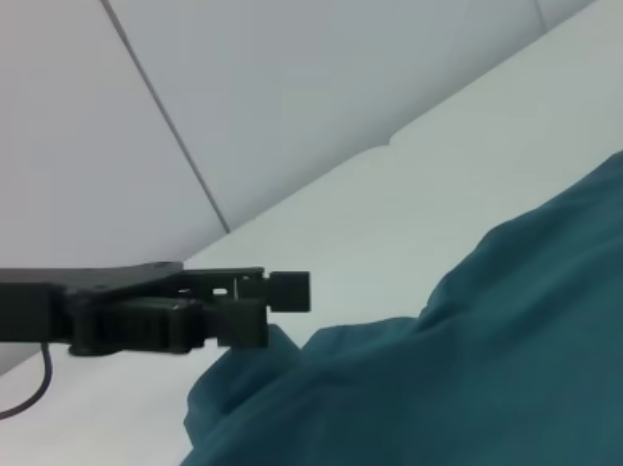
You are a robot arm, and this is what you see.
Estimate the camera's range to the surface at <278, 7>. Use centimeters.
82.8

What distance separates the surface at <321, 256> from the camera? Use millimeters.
706

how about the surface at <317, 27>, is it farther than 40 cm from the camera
Yep.

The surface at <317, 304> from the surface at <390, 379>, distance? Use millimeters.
154

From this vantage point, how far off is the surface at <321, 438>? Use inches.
18.5

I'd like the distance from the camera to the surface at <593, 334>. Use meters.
0.466

